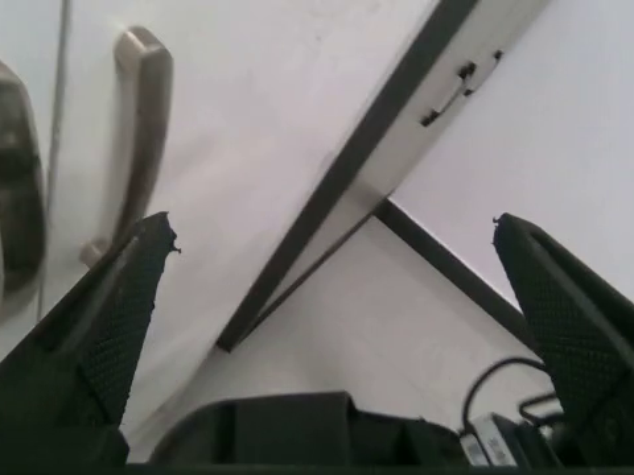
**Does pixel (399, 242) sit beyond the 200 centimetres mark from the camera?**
no

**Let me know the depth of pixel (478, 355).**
119 centimetres

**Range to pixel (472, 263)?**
123 centimetres

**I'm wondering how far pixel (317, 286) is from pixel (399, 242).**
39 centimetres

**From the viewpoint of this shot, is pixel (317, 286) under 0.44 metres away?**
no

